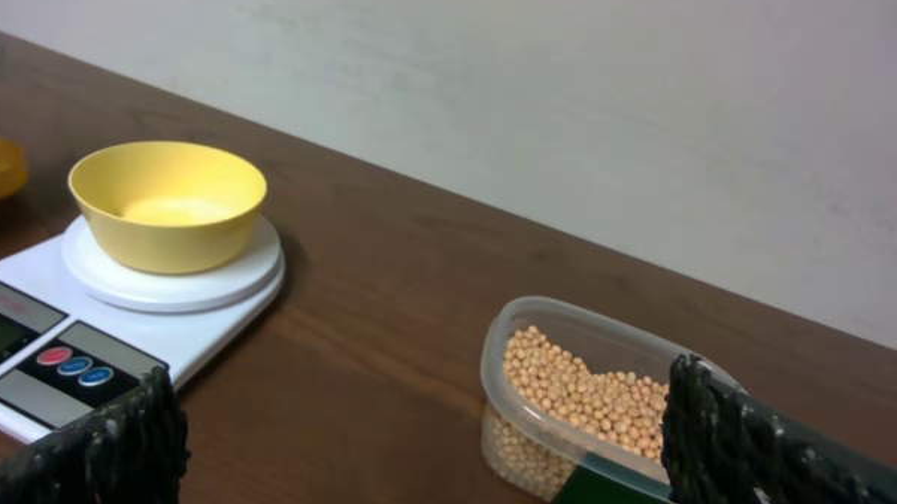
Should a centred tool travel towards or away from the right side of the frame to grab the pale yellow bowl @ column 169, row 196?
away from
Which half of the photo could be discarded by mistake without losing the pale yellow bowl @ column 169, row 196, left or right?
right
